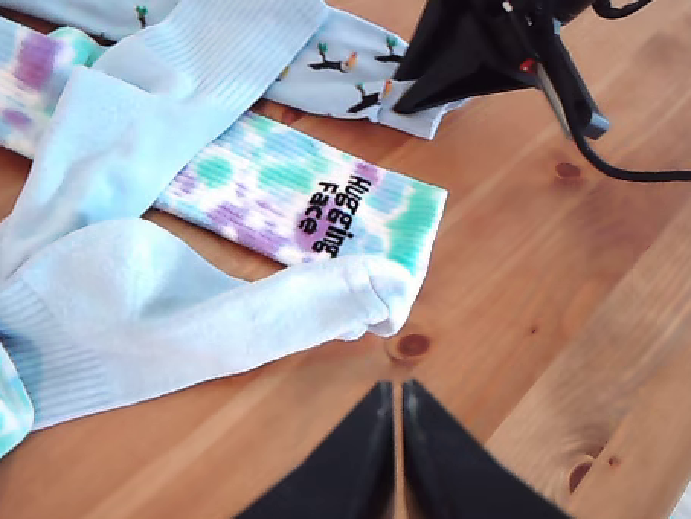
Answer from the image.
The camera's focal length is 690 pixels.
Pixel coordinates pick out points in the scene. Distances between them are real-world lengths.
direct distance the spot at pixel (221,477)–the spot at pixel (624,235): 260 millimetres
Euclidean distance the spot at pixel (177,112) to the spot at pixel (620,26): 328 millimetres
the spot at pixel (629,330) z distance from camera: 366 millimetres
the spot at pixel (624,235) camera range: 395 millimetres
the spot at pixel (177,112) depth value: 331 millimetres
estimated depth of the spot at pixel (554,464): 321 millimetres
